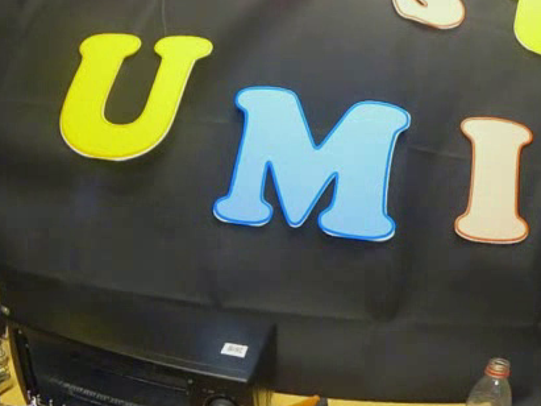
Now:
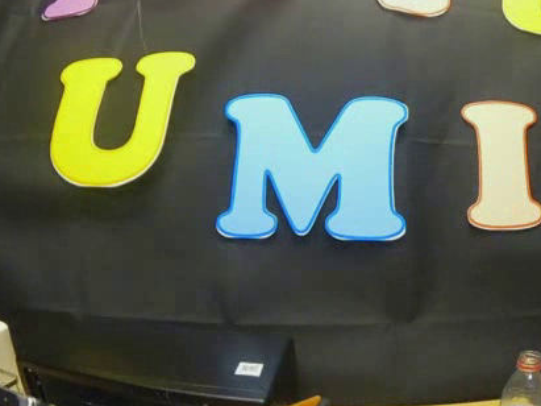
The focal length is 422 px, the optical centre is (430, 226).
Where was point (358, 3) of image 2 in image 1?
[376, 7]
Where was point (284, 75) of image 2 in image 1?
[296, 71]
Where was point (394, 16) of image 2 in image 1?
[408, 24]
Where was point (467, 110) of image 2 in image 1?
[467, 123]
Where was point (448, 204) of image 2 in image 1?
[437, 213]
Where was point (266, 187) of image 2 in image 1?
[266, 177]
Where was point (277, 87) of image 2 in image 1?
[287, 82]
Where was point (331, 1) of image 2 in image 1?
[349, 3]
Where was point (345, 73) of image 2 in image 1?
[354, 75]
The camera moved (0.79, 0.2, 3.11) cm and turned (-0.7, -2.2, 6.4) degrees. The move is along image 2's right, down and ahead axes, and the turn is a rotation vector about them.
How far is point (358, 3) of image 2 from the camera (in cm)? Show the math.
Same point in image 1: (376, 7)
Lens distortion: too large to triangulate
Estimated depth ≈ 75.9 cm
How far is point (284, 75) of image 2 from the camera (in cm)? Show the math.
Same point in image 1: (296, 71)
Lens distortion: too large to triangulate
Estimated depth ≈ 70.3 cm
